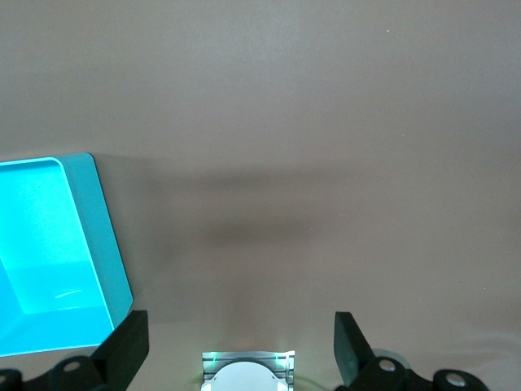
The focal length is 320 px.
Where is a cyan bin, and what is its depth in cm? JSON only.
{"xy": [66, 295], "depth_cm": 61.4}
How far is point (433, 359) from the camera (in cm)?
68.5
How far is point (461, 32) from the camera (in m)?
0.486
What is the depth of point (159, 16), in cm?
47.2
